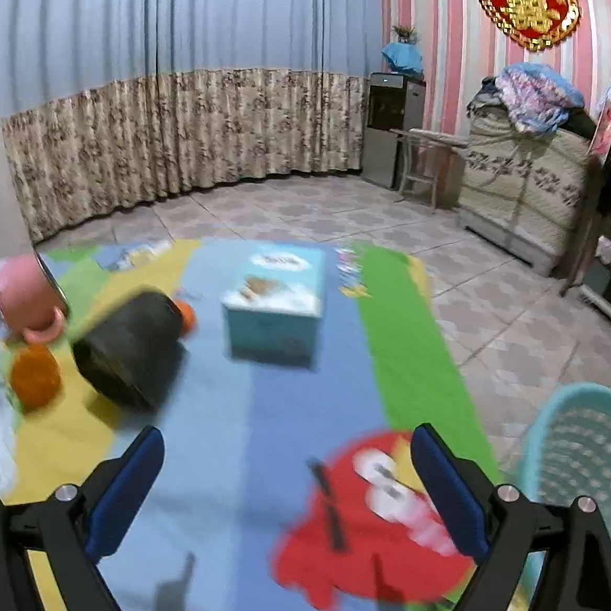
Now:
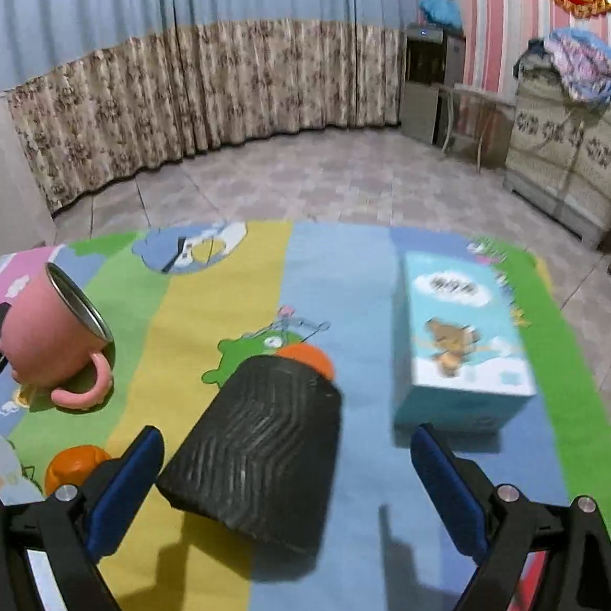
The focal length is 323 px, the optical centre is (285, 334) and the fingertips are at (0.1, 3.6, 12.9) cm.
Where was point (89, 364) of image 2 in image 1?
[52, 317]
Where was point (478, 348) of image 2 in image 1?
[281, 290]
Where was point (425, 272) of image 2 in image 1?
[260, 253]
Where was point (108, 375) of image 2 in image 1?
[63, 324]
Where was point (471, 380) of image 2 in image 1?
[264, 305]
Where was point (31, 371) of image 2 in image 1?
[14, 314]
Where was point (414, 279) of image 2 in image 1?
[250, 256]
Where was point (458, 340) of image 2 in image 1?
[264, 286]
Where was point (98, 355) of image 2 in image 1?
[59, 311]
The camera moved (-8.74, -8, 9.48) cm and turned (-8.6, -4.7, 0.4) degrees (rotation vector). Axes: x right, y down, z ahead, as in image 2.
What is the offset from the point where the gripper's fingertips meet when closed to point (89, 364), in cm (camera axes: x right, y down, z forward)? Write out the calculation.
In image 1: (52, 317)
Lens distortion: too large to triangulate
Depth ≈ 20.5 cm
Right of the camera ≈ -14.4 cm
Down from the camera ≈ 2.2 cm
Offset = (right, down, depth) − fingertips = (-14.4, 2.2, 20.5) − (0.1, 3.6, 12.9) = (-14.5, -1.4, 7.6) cm
Is that point where the fingertips would close? no
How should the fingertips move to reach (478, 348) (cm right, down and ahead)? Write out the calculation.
In image 1: (281, 290)
Lens distortion: too large to triangulate
Depth ≈ 14.9 cm
Right of the camera ≈ 10.2 cm
Down from the camera ≈ 0.7 cm
Offset = (right, down, depth) − fingertips = (10.2, 0.7, 14.9) − (0.1, 3.6, 12.9) = (10.1, -2.9, 2.0) cm
Is that point where the fingertips would close? no
